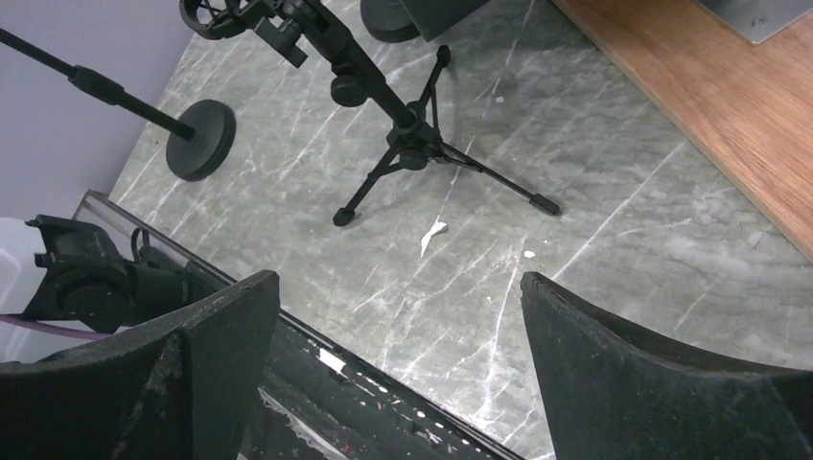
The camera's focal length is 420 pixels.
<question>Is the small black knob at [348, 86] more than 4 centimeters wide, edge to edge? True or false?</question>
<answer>False</answer>
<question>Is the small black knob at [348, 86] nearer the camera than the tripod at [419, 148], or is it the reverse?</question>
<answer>The small black knob</answer>
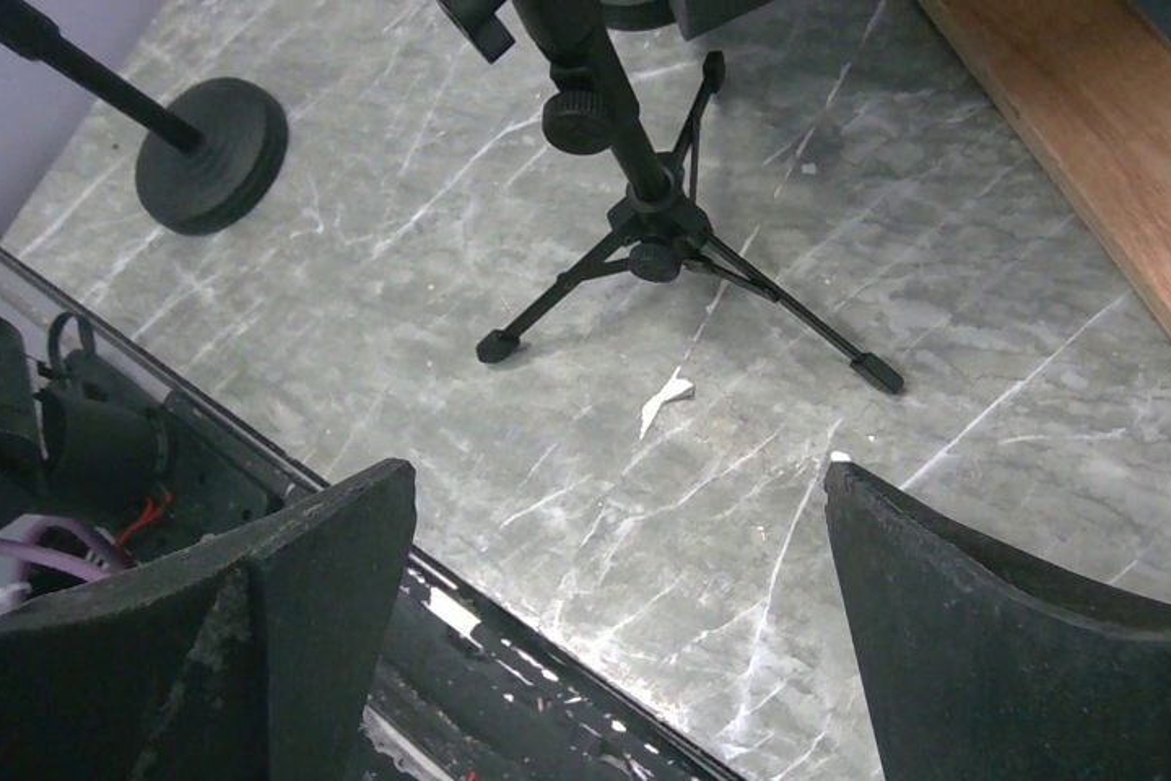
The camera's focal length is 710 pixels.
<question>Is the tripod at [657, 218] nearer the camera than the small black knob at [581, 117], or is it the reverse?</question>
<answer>The small black knob</answer>
